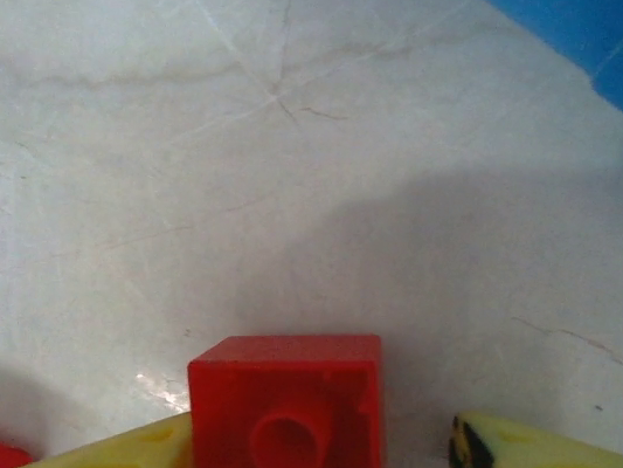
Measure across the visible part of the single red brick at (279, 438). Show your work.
Physical size ≈ 3.2 cm
Edge pixels: (193, 438), (381, 438)
Size in the image = 381 - 193 = 188 px
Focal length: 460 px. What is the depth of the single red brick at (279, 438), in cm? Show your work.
Depth = focal length × physical size / size in the image = 460 × 3.2 / 188 = 7.8 cm
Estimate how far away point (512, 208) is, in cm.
8.8
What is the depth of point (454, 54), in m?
0.087
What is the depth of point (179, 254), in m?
0.100
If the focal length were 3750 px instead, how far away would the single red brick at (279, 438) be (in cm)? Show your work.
Depth = focal length × physical size / size in the image = 3750 × 3.2 / 188 = 63.8 cm
